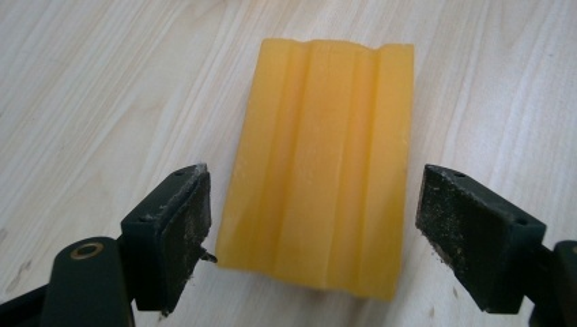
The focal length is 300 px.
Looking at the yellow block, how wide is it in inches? 2.7
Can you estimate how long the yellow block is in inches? 4.1
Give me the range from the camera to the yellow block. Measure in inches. 4.7
